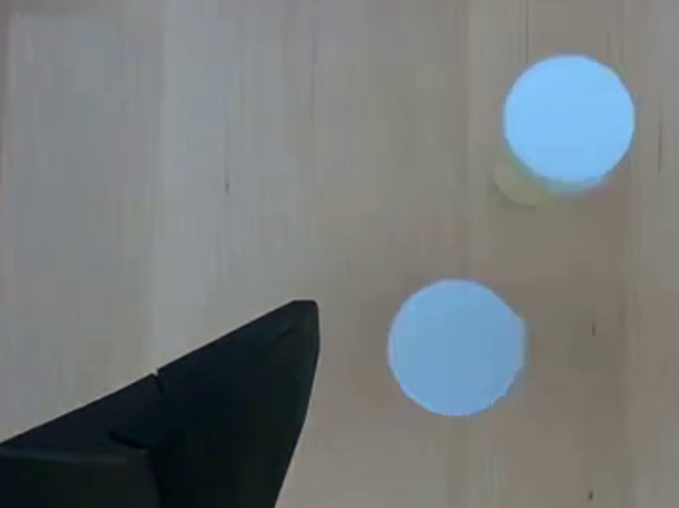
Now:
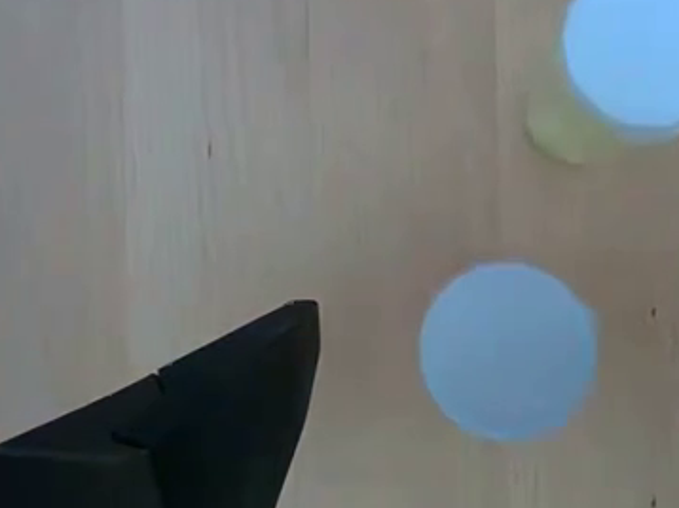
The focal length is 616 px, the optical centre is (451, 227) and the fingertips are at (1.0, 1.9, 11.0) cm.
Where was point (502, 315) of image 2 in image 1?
[452, 319]
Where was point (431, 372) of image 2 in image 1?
[399, 366]
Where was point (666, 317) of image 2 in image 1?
[605, 331]
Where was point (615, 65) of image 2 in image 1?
[542, 136]
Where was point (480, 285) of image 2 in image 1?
[435, 297]
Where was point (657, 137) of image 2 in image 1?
[569, 189]
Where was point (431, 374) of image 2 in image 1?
[399, 368]
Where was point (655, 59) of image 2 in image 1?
[571, 132]
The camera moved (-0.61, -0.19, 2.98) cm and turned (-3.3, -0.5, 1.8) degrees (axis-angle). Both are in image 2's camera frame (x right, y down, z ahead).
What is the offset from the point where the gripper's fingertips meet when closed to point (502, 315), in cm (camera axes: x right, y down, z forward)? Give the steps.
Match in image 1: (452, 319)
Lens distortion: small
Corrected for the turn = (452, 319) rotated by (3.3, 0.5, -1.8) degrees = (460, 283)
Parallax in x = 460 - 502 = -42 px
Pixels from centre = 460 - 451 = 9 px
Depth = (focal length × move right - pixels from centre × move ahead) / parallax = (616 × (-0.61) - 9 × 2.98) / (-42) = (-375.76 - 26.82) / (-42) = -402.58 / (-42) = 9.6 cm
Right of the camera = (x - centre x) × depth / focal length = (502 - 451) × 9.6 / 616 = 0.8 cm
Down from the camera = (y - centre y) × depth / focal length = (315 - 227) × 9.6 / 616 = 1.4 cm
From the fingertips = (right, down, depth) - fingertips = (0.8, 1.4, 9.6) - (1.0, 1.9, 11.0) = (-0.2, -0.5, -1.4) cm
Between the fingers? yes
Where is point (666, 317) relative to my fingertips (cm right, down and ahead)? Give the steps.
Match in image 1: (605, 331)
Lens distortion: small
Corrected for the turn = (605, 331) rotated by (3.3, 0.5, -1.8) degrees = (612, 290)
Parallax in x = 612 - 666 = -54 px
Pixels from centre = 612 - 451 = 161 px
Depth = (focal length × move right - pixels from centre × move ahead) / parallax = (616 × (-0.61) - 161 × 2.98) / (-54) = (-375.76 - 479.78) / (-54) = -855.54 / (-54) = 15.8 cm
Right of the camera = (x - centre x) × depth / focal length = (666 - 451) × 15.8 / 616 = 5.5 cm
Down from the camera = (y - centre y) × depth / focal length = (317 - 227) × 15.8 / 616 = 2.3 cm
From the fingertips = (right, down, depth) - fingertips = (5.5, 2.3, 15.8) - (1.0, 1.9, 11.0) = (4.5, 0.4, 4.8) cm
Between the fingers? no
